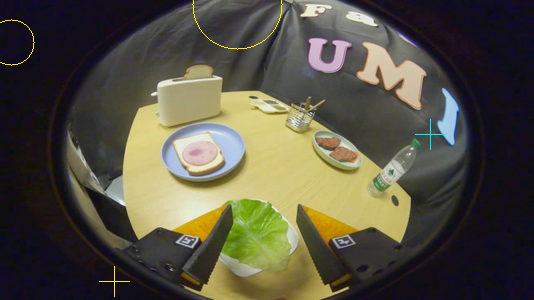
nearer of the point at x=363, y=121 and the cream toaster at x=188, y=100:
the cream toaster at x=188, y=100
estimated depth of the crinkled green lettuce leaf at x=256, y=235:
17.1 cm
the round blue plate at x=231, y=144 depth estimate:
34.7 cm
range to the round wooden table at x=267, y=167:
33.5 cm
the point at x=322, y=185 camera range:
32.6 cm
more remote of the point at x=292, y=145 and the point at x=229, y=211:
the point at x=292, y=145
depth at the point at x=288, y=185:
30.4 cm
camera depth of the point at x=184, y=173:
24.6 cm
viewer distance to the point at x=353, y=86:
49.6 cm
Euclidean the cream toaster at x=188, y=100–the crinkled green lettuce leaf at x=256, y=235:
42.1 cm
